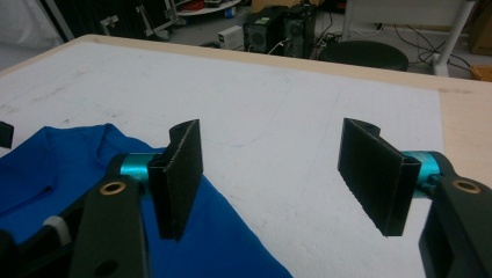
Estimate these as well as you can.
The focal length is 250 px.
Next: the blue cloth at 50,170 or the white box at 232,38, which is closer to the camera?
Closer: the blue cloth
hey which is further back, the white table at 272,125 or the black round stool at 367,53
It would be the black round stool.
